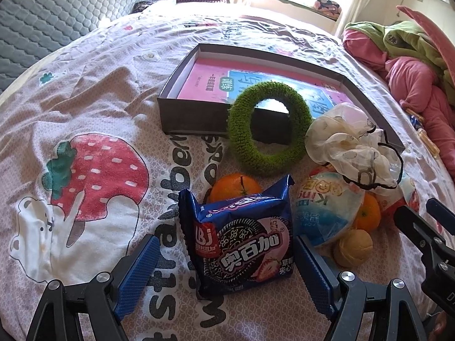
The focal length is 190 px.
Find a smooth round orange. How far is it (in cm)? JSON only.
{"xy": [236, 185], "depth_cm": 12.7}
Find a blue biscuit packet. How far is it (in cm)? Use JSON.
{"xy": [238, 241], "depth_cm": 9.7}
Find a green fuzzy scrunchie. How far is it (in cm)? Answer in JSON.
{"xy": [262, 165], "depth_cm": 14.4}
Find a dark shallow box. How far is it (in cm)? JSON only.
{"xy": [185, 116], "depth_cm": 16.8}
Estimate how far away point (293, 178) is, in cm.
16.0
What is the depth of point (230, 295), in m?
0.107
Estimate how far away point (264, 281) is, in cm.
10.4
